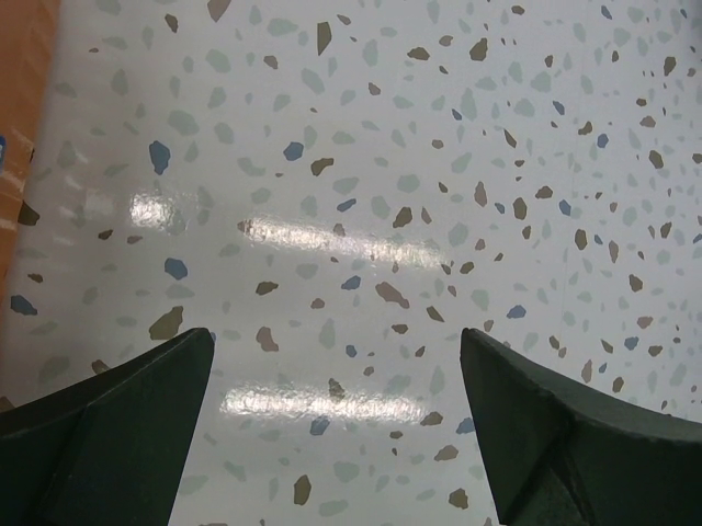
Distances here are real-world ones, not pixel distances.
How long would a straight line from the spot at (627, 137) to the spot at (460, 124) be? Approximately 188 mm.
Is the spot at (278, 419) or the spot at (460, 124) the nearer one? It's the spot at (278, 419).
quick q: the spot at (331, 145) under 200 mm from the cam? No
How far is the spot at (683, 61) located from the spot at (331, 145)? About 399 mm.
Determine whether the spot at (627, 137) is located at a distance greater than 200 mm from the camera. Yes
What's the distance from my viewpoint to the spot at (128, 104)? Close to 272 mm.
In the actual world, the spot at (357, 235) is how far from the spot at (278, 419)? My estimate is 141 mm.
From the camera, how far is the spot at (357, 235)? It's roughly 317 mm from the lens.
